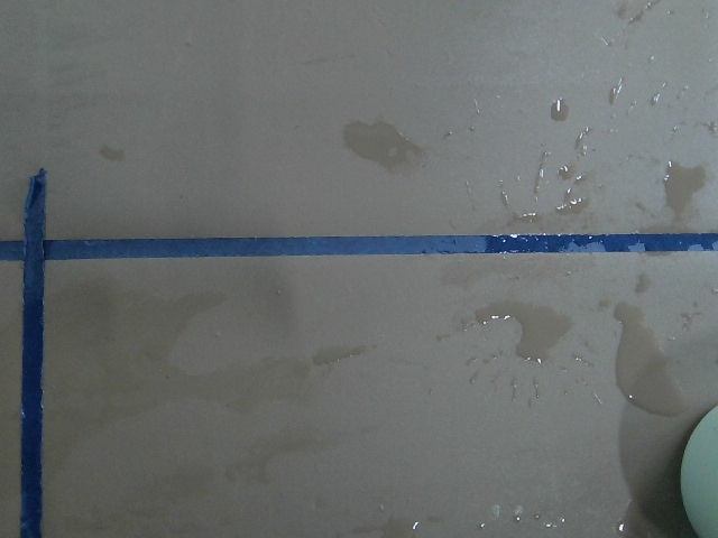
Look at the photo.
Q: Tell me the distance from the viewpoint to point (522,466). Tell me briefly.
A: Around 28.2 centimetres.
Q: For this image, determine the depth of point (396,313). Tell me briefly.
A: 28.0 centimetres from the camera.
Q: camera to point (677,504) distance pls
Answer in a sentence.
A: Point (677,504) sits about 29.0 centimetres away.
Q: Guess how far point (626,54) is from the lens. Tell me briefly.
A: About 30.5 centimetres from the camera.
Q: What's the z-distance of point (546,135) from the camera? Answer in a sentence.
A: I'd say 29.6 centimetres.
Q: From this vantage point, how far off is point (570,443)? Tell me briefly.
A: Depth: 28.6 centimetres.
Q: Is point (138,224) out past 50 centimetres from the camera?
A: No.
Q: dist point (546,135) to point (522,466)? Tell me briefly.
A: ~18.5 centimetres
